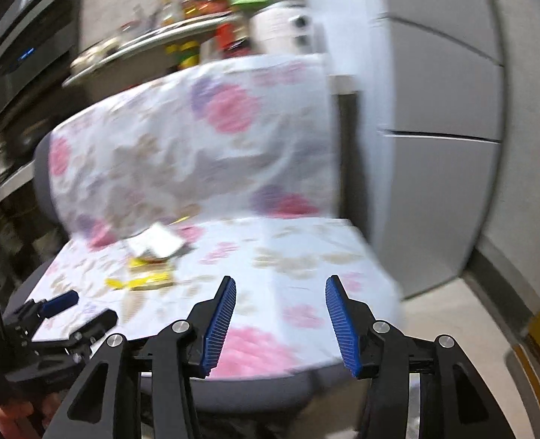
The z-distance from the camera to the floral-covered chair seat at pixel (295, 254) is fourteen inches.
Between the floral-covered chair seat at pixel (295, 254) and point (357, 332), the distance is eleven inches.
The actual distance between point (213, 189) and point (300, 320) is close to thirteen inches.
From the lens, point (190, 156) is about seventeen inches away.
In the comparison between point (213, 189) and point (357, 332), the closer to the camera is point (357, 332).
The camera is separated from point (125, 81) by twenty-eight inches.
